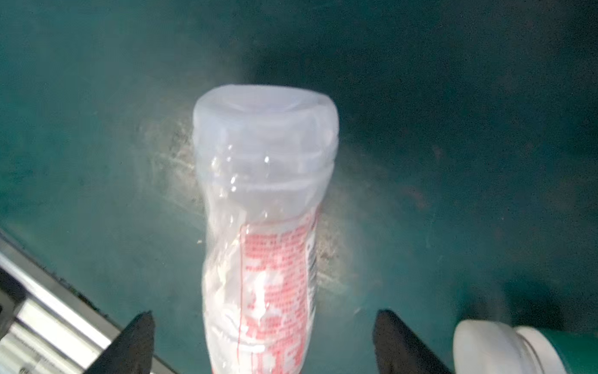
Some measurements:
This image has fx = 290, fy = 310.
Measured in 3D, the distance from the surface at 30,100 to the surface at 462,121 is 23 cm.
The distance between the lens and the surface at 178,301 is 19 cm.
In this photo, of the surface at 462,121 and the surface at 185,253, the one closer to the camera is the surface at 462,121.
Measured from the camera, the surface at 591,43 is 13 cm away.
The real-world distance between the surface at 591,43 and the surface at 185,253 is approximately 21 cm.
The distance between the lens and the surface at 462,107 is 14 cm.
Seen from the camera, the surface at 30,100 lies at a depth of 14 cm.
